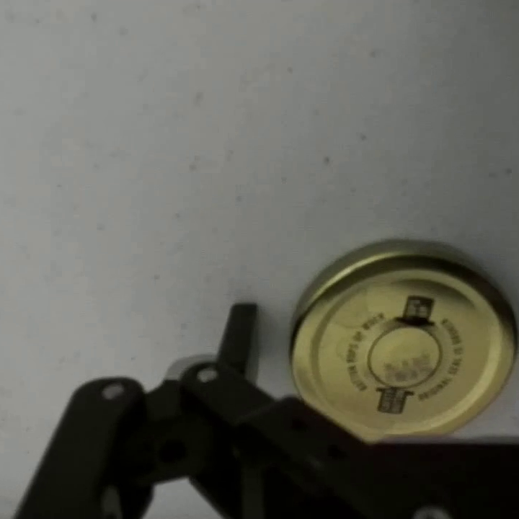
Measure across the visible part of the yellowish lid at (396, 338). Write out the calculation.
Actual span ~ 6.4 cm
Opposite edges: (292, 349), (514, 327)
Span in pixels = sqrt((514 - 292)**2 + (349 - 327)**2) = 223 px
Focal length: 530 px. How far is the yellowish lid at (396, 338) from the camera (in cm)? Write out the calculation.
Distance = focal length * actual span / span in pixels = 530 * 6.4 / 223 = 15.2 cm
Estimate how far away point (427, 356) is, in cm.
15.4
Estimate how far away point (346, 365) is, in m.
0.15
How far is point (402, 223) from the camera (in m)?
0.14
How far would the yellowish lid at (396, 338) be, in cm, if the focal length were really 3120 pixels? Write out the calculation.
Distance = focal length * actual span / span in pixels = 3120 * 6.4 / 223 = 89.5 cm
